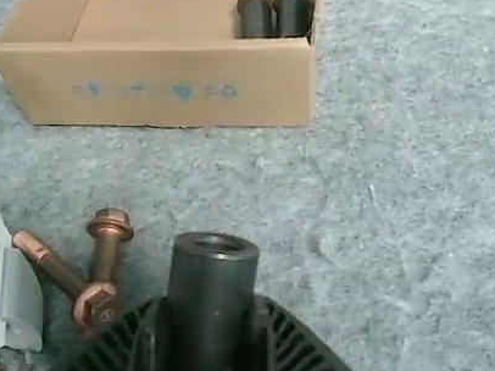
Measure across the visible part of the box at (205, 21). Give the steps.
Real size ~ 15.4 cm
Opposite edges: (7, 21), (313, 21)
Size in the image = 313 - 7 = 306 px
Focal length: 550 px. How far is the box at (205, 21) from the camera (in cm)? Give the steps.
Distance = focal length * real size / size in the image = 550 * 15.4 / 306 = 27.7 cm
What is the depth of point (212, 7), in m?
0.332
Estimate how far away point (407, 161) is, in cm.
25.0
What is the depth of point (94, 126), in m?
0.292
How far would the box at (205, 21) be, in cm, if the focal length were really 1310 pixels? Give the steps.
Distance = focal length * real size / size in the image = 1310 * 15.4 / 306 = 65.9 cm
